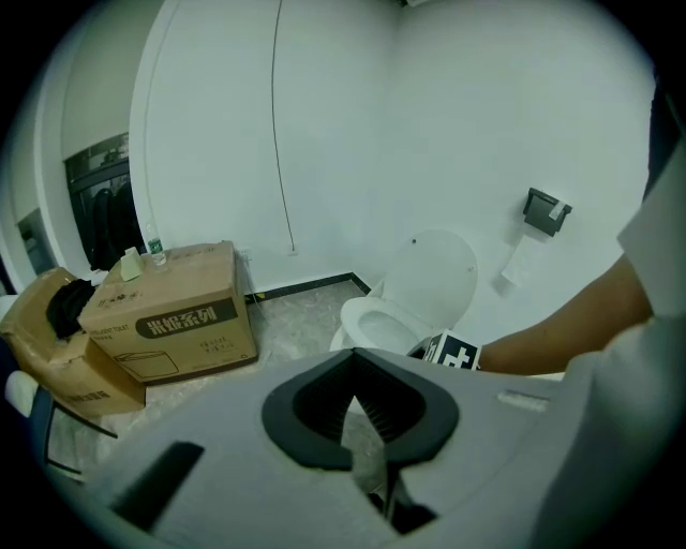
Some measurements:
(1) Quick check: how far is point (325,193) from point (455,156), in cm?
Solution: About 80.2 cm.
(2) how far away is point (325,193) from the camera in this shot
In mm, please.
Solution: About 1024 mm.
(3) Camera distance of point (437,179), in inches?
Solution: About 29.1 in.
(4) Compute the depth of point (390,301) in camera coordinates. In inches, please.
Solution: About 29.0 in.
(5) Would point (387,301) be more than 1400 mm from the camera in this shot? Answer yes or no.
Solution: No.
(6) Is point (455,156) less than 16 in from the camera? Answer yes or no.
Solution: No.
